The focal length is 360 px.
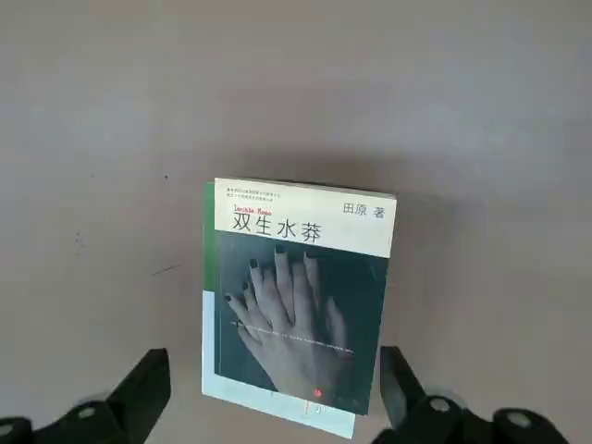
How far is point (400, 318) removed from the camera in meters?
0.370

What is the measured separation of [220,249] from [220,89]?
0.551 feet

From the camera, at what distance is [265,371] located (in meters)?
0.362

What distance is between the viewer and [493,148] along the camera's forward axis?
31.7 cm

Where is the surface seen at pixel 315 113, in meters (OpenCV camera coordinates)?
(0.018, -0.109, 0.353)

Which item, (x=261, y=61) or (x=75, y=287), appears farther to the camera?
(x=75, y=287)

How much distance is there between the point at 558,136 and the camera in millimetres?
302

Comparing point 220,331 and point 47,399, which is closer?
point 220,331

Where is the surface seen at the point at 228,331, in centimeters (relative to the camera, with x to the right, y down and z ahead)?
(-7.0, 11.1, 36.6)

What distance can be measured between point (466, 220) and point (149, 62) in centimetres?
36.9

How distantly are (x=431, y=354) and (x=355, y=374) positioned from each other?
91mm

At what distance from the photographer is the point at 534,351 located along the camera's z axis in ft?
1.114

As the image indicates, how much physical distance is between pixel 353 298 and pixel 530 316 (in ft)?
0.566

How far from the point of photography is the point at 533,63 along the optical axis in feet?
0.976

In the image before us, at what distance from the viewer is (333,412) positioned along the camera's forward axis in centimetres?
36.0

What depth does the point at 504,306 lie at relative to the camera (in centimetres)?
33.9

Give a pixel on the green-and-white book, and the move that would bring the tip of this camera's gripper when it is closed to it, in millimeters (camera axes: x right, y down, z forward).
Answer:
(208, 277), offset (-83, 1, 213)
